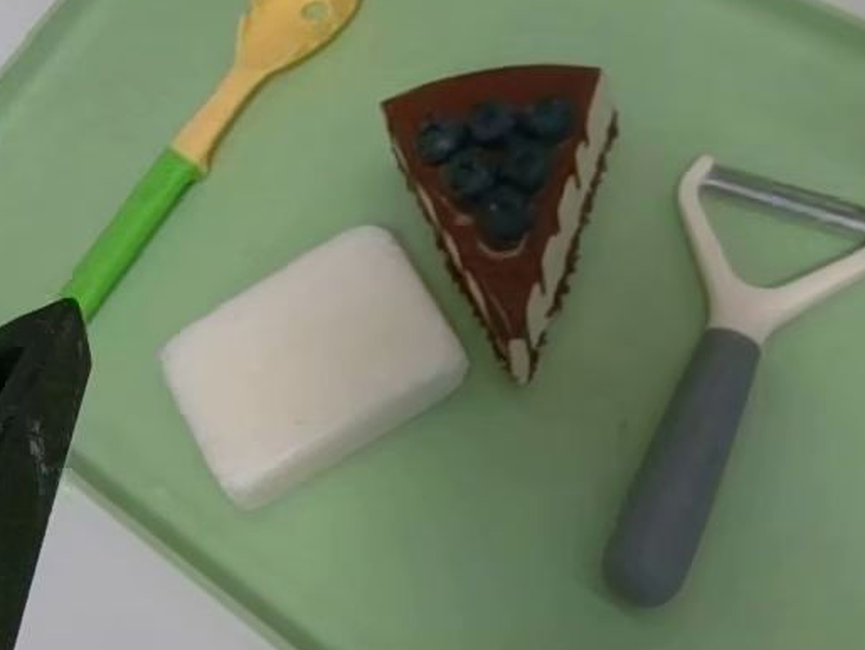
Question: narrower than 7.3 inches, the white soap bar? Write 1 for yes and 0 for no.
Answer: 1

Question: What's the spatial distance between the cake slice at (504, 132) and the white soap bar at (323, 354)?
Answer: 3.4 inches

